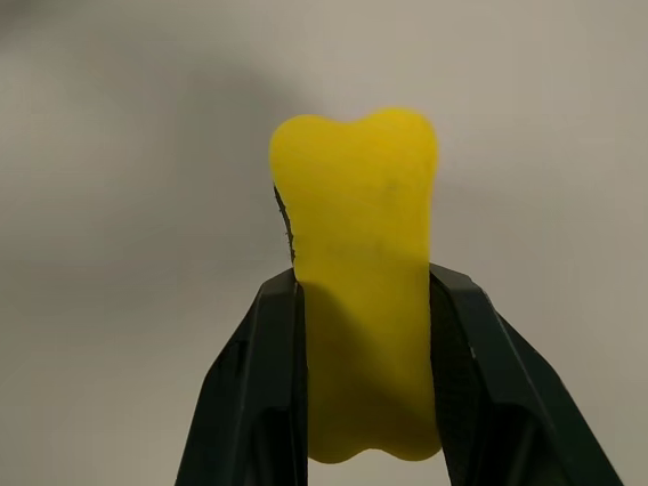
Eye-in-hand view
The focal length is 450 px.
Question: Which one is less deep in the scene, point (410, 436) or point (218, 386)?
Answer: point (218, 386)

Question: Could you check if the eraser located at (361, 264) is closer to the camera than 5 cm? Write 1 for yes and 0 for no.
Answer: 0

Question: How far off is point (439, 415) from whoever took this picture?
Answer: 8 cm

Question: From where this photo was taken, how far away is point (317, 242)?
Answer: 9 cm

